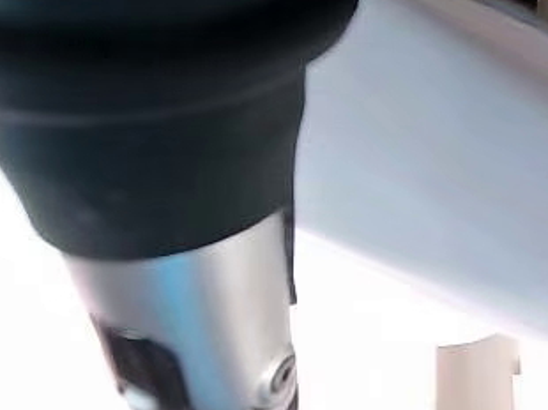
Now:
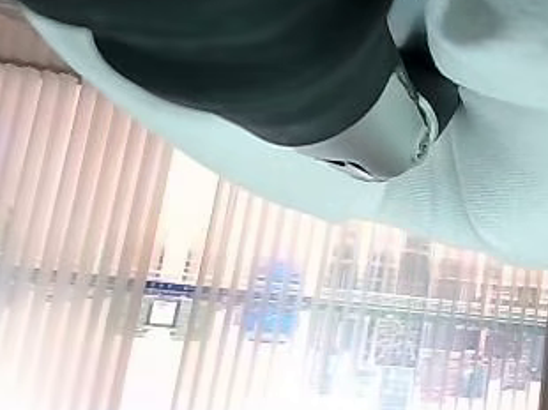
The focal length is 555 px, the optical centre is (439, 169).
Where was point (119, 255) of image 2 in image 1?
out of view
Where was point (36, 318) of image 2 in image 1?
out of view
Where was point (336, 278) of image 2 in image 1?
out of view
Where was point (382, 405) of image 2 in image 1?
out of view
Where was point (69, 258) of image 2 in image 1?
out of view
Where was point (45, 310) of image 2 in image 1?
out of view
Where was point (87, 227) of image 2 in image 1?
out of view
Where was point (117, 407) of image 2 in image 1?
out of view
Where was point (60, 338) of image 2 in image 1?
out of view
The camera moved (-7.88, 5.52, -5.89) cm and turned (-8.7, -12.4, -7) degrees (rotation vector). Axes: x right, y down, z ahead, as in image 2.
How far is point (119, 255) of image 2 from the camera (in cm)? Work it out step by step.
Same point in image 1: out of view, so can't triangulate
Depth by eye: about 173.1 cm
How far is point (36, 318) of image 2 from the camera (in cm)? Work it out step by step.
Same point in image 1: out of view, so can't triangulate
Depth by eye: about 169.0 cm
